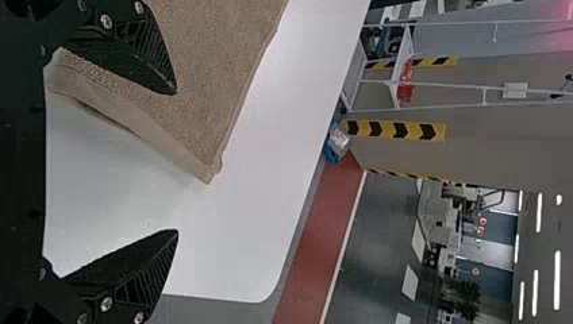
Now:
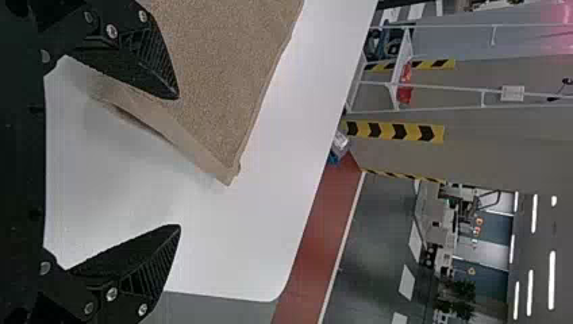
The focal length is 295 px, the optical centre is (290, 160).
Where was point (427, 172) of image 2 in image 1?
[429, 172]
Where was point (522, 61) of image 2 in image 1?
[524, 58]
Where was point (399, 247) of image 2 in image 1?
[402, 247]
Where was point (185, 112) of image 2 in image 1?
[158, 106]
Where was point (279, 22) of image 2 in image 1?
[263, 13]
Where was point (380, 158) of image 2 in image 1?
[381, 157]
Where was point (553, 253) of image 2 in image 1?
[558, 252]
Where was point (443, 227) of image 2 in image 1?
[447, 227]
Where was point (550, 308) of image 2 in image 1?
[556, 308]
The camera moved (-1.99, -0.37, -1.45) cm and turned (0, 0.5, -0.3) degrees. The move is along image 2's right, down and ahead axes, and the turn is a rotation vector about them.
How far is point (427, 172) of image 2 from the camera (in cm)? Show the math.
Match in image 1: (429, 172)
Lens distortion: small
With the camera's turn undone = (429, 172) rotated by (0, -0.5, 0.3) degrees = (426, 173)
Disparity in x = 426 - 427 = -1 px, too small to triangulate
Depth by eye ≈ 254.3 cm
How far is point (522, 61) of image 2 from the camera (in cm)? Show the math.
Match in image 1: (524, 58)
Lens distortion: small
With the camera's turn undone = (524, 58) rotated by (0, -0.5, 0.3) degrees = (520, 60)
Disparity in x = 520 - 522 = -2 px, too small to triangulate
Depth by eye ≈ 203.1 cm
